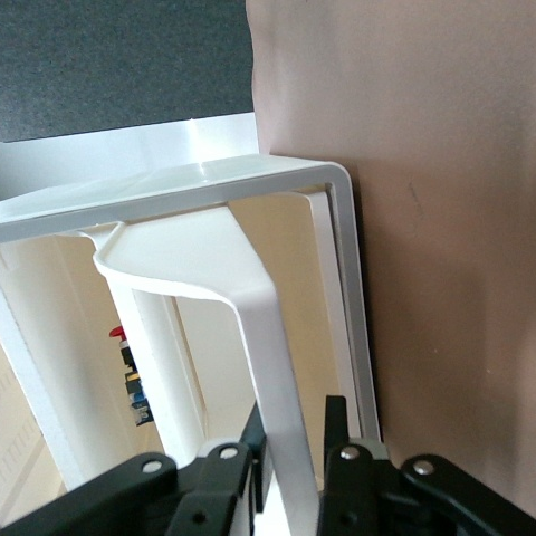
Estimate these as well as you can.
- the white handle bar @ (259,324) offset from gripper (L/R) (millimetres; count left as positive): 9
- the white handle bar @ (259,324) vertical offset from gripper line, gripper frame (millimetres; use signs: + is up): 50
